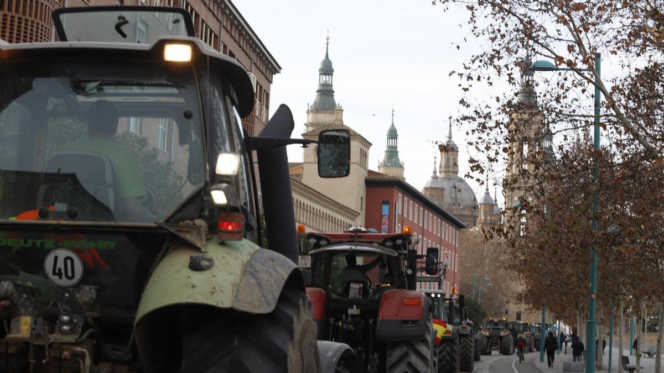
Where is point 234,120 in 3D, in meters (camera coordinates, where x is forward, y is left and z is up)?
(5.34, 0.47, 0.32)

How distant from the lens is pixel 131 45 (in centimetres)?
496

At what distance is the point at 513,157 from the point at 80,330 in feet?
61.8

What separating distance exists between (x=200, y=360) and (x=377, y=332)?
9.68 metres

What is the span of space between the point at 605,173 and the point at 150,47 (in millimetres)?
17044

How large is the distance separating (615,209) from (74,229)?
18.9 m

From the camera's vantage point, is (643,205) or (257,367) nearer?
(257,367)

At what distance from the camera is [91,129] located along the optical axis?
4.92m

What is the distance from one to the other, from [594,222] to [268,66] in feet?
116

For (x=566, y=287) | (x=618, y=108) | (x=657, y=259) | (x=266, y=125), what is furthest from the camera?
(x=566, y=287)

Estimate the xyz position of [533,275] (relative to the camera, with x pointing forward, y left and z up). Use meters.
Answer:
(52.84, -9.60, -4.25)

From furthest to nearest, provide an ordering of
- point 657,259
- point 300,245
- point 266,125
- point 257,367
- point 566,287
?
1. point 566,287
2. point 657,259
3. point 300,245
4. point 266,125
5. point 257,367

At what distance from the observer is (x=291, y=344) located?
4.54 m

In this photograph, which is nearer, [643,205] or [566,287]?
[643,205]

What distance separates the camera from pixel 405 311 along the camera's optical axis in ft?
45.6

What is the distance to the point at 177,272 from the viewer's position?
169 inches

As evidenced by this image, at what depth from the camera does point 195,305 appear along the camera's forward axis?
4398mm

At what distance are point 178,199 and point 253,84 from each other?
120 cm

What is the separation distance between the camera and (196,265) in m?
4.31

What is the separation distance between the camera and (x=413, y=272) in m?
14.8

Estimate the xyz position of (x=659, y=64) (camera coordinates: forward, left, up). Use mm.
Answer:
(19703, -5837, 2167)

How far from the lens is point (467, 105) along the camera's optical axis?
22.0 meters

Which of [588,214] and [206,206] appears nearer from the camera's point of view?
[206,206]
